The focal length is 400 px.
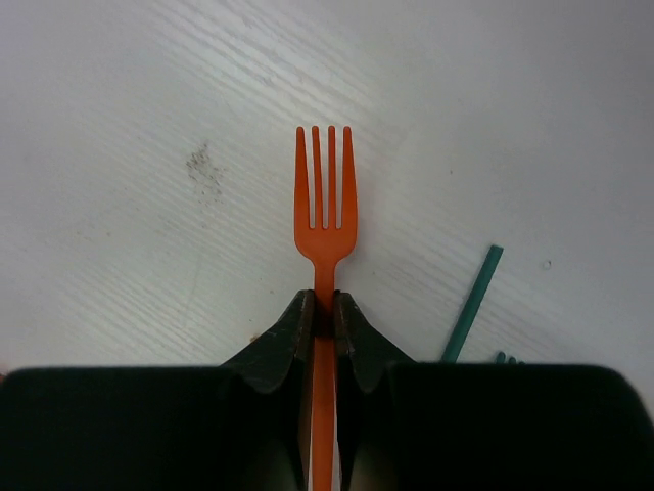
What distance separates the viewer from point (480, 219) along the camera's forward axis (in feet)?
0.516

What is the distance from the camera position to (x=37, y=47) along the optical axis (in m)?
0.154

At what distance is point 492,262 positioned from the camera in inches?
6.26

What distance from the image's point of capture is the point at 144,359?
0.552 feet

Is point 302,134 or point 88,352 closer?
point 302,134

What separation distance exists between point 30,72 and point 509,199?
19.3 cm

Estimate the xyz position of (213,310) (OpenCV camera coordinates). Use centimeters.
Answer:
(-4.5, 2.7, 16.5)

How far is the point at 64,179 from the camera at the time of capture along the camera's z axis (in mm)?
160

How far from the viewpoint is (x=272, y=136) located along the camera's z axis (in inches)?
6.13

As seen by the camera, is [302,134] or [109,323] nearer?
[302,134]

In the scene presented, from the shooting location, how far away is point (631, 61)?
0.488 ft

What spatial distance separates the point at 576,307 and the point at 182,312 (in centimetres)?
16.0

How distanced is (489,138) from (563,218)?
0.043m

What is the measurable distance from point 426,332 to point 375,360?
0.290 feet

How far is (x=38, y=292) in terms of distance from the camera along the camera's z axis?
166mm

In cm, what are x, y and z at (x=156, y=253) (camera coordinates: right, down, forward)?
(-6.7, 0.4, 16.2)

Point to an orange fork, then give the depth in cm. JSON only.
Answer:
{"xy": [326, 242], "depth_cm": 14.4}
